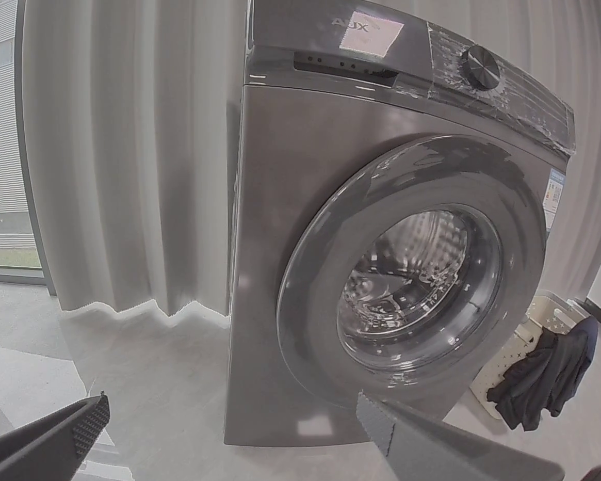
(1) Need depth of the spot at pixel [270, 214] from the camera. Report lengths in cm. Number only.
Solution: 32.4
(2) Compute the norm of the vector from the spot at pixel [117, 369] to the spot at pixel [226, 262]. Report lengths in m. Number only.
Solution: 0.492
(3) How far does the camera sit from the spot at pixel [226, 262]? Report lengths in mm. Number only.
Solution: 858
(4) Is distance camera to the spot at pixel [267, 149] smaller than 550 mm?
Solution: yes
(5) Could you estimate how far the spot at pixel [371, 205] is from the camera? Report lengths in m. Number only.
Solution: 0.318
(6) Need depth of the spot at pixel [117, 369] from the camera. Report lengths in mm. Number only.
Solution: 625
